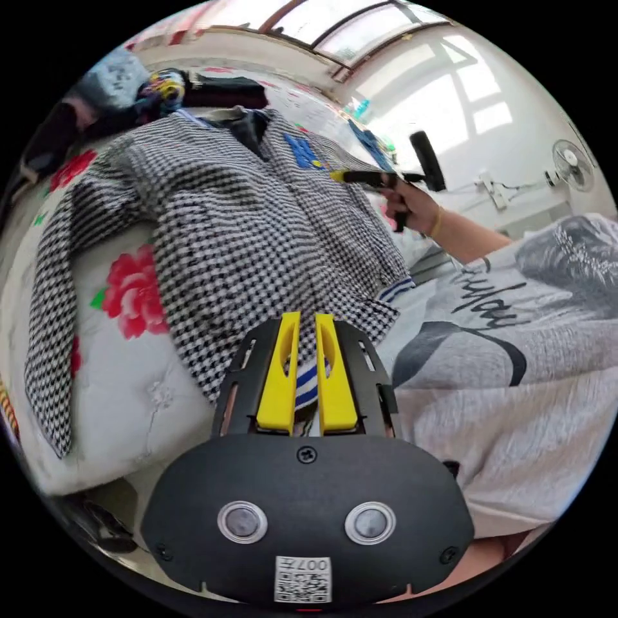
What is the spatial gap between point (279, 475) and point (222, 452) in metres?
0.020

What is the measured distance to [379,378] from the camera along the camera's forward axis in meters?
0.077

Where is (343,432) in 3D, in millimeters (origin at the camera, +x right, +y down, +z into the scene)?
(11, 46, 61)

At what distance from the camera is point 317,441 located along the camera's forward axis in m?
0.049

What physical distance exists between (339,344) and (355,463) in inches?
2.41

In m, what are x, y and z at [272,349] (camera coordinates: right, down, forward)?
(-0.021, 0.019, 0.091)

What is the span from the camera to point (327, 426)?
0.197ft

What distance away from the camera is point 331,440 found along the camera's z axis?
0.050 m

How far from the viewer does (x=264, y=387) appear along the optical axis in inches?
2.87

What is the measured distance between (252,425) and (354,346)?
0.062 meters

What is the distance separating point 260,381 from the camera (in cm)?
7.5

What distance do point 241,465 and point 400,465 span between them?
0.161ft

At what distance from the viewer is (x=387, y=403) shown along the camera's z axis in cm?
6.8

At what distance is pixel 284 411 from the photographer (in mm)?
64

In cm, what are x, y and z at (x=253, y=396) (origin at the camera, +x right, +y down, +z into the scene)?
(-2.5, 3.4, 6.8)

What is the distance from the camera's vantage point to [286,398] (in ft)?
0.226

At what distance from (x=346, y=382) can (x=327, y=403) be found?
0.53 inches
